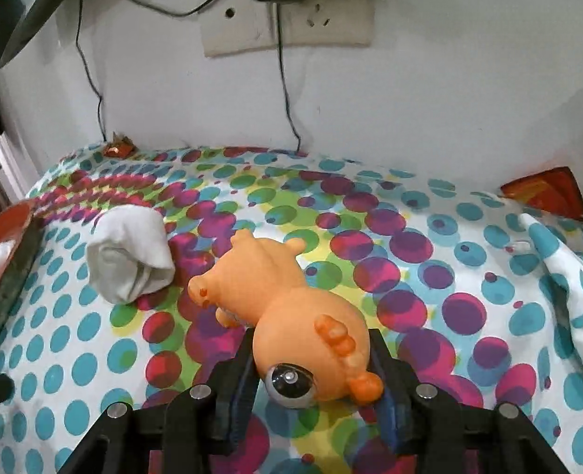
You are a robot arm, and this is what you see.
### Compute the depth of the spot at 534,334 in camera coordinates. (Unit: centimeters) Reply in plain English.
Relative to the camera, the spot at 534,334 sits at a depth of 10.2 cm.

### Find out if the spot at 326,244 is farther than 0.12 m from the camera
yep

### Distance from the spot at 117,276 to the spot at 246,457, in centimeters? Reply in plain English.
Going straight from the spot at 246,457 to the spot at 117,276 covers 13.1 cm.

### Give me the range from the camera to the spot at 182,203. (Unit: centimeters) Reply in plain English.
The camera is separated from the spot at 182,203 by 25.4 cm.

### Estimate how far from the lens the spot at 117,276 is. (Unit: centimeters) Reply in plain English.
The spot at 117,276 is at a depth of 15.9 cm.

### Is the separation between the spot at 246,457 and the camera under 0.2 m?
yep

